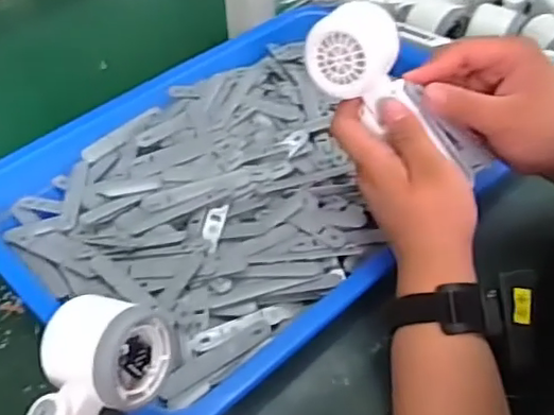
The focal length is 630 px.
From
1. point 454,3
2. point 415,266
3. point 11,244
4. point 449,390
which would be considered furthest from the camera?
point 454,3

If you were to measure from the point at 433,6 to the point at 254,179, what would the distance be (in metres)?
0.335

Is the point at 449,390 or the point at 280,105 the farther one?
the point at 280,105

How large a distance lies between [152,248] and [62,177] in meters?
0.152

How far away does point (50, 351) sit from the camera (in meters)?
0.347

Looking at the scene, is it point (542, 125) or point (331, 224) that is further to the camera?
point (331, 224)

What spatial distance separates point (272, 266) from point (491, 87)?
0.215m

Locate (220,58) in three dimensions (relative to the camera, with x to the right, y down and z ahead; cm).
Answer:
(-6.3, -16.1, 72.8)

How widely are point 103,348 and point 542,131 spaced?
0.357 meters

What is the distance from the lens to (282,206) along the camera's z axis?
55.0cm

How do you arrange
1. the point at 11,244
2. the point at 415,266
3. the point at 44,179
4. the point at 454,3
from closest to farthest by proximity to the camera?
1. the point at 415,266
2. the point at 11,244
3. the point at 44,179
4. the point at 454,3

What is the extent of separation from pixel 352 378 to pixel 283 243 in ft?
0.409

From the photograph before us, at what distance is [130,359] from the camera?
1.125 ft

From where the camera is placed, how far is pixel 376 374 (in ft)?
1.573

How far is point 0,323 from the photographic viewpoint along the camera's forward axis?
1.695 feet

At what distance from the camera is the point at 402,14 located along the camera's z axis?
2.479 feet

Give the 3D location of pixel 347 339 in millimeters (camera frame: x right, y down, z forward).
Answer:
(57, 106, 497)

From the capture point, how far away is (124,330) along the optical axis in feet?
1.106

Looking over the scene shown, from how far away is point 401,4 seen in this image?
0.761m

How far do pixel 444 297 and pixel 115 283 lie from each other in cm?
25.6

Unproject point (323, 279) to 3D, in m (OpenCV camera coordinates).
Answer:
(0.037, 0.058, 0.500)

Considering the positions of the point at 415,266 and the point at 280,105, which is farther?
the point at 280,105

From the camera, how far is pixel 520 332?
0.438 metres
